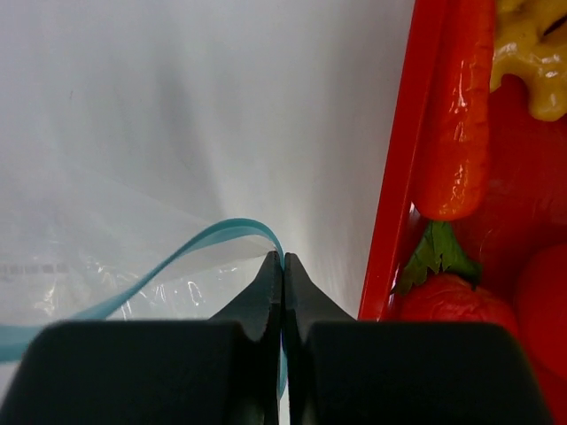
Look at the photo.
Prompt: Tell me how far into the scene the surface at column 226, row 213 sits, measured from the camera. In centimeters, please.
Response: That's 28.5 cm.

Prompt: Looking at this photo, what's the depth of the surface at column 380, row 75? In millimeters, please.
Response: Around 234 mm.

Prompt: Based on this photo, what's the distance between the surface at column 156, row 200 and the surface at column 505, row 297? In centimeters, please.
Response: 27.7 cm

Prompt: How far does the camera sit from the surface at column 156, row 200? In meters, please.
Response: Approximately 0.299 m.

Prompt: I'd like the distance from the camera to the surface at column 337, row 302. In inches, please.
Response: Approximately 10.9 in.

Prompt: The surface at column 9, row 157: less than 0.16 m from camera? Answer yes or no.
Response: no

